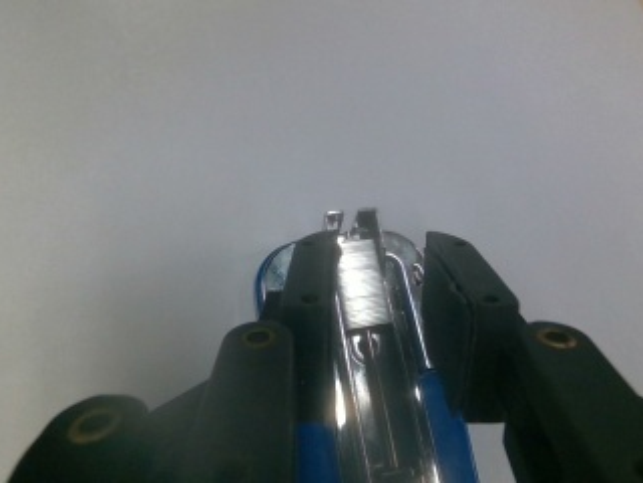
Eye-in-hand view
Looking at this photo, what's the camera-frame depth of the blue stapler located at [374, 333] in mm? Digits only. 96
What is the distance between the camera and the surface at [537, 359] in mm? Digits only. 60
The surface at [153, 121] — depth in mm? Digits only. 177
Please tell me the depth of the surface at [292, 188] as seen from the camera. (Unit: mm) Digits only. 167
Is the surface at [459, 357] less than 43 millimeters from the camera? no
